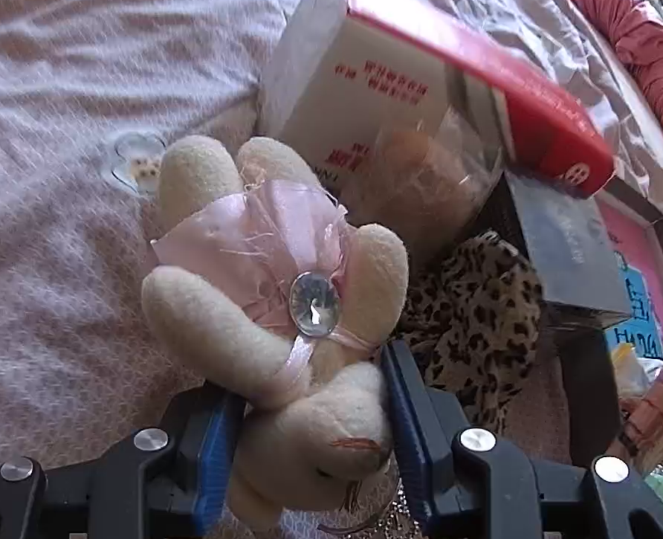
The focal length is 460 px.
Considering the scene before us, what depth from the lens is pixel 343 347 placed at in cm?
10.9

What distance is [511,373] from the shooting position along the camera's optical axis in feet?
0.468

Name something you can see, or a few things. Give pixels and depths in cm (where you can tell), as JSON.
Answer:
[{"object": "dark box", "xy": [566, 243], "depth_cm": 18.3}, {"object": "clear bag", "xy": [425, 177]}, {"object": "cream plush bear", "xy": [276, 302], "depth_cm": 10.2}, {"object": "leopard-print cloth", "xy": [478, 310], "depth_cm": 14.9}, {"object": "red-and-white tissue pack", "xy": [395, 86], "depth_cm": 16.4}]

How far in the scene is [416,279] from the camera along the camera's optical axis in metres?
0.189

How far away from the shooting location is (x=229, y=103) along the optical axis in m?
0.201

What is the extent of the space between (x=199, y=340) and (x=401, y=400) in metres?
0.044

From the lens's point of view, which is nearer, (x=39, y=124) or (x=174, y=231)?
(x=174, y=231)

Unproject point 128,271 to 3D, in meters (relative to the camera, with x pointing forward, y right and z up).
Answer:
(0.141, -0.067, -0.002)

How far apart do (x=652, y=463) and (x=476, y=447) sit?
0.143 metres

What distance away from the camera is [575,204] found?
20.6 centimetres

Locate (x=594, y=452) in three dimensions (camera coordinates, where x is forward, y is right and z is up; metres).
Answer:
(0.197, 0.137, -0.098)

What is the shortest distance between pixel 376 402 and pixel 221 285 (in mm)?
43

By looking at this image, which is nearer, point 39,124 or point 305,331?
point 305,331

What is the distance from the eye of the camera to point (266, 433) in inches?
3.70

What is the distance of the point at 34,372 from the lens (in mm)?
111

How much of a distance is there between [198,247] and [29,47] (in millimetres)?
152

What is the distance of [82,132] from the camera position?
0.150 m

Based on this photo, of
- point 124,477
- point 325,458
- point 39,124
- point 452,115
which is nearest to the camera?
point 124,477
